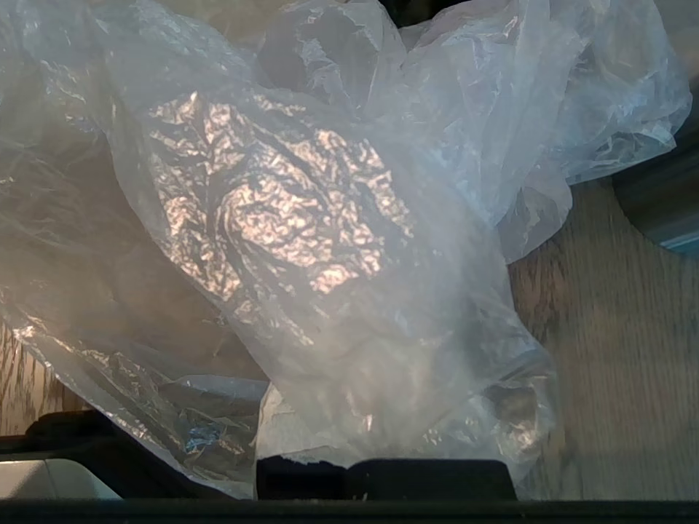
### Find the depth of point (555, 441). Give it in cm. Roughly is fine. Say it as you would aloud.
Sixty centimetres

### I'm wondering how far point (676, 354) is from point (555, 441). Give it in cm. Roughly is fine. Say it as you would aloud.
Twenty centimetres

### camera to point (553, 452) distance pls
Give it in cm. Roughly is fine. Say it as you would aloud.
Sixty centimetres

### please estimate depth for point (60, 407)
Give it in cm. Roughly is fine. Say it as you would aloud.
Sixty-one centimetres

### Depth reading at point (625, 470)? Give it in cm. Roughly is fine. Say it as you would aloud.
Sixty-one centimetres

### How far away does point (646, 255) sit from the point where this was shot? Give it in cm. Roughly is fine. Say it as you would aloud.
Sixty-five centimetres

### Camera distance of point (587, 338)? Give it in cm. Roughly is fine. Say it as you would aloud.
Sixty-three centimetres

